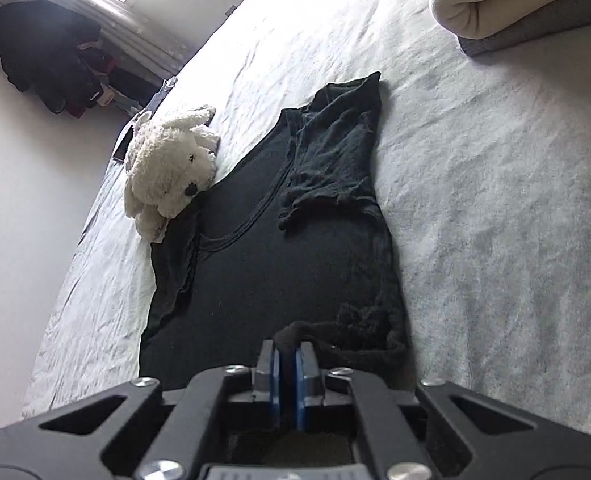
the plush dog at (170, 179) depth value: 0.576 m
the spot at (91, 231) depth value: 1.349 m
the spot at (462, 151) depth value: 0.260 m
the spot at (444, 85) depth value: 0.309 m
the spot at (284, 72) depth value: 0.597 m
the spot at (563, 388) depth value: 0.145 m
